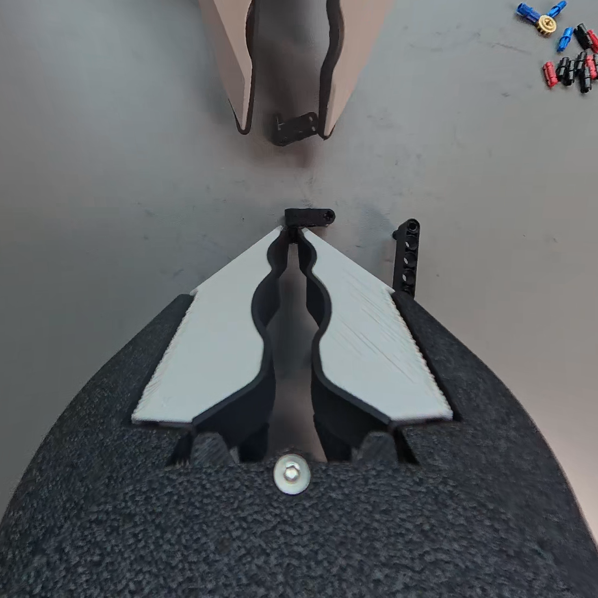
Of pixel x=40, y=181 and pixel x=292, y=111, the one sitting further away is pixel x=292, y=111.
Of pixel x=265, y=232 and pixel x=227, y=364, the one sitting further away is pixel x=265, y=232.
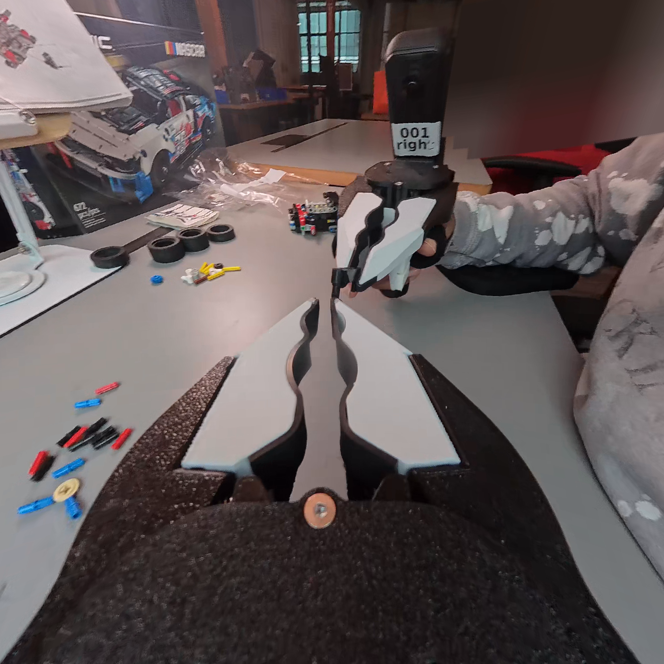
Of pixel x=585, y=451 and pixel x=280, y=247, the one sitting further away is pixel x=280, y=247.
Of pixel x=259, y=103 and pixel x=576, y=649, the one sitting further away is pixel x=259, y=103.
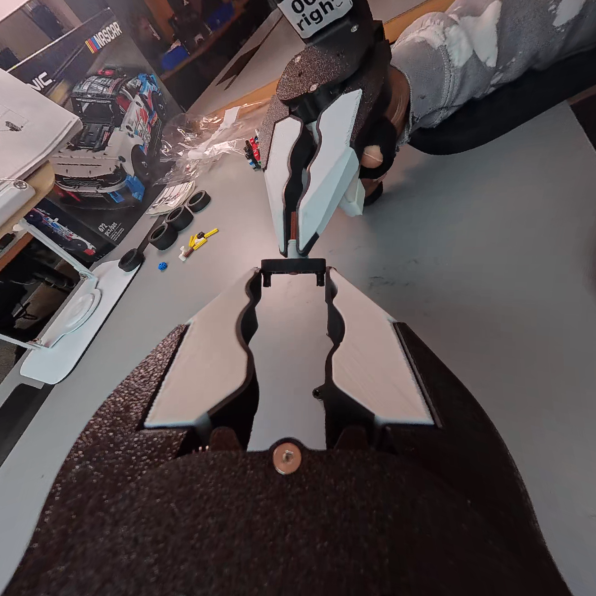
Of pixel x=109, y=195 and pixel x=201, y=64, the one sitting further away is pixel x=201, y=64.
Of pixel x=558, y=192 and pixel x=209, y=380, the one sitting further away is pixel x=558, y=192.
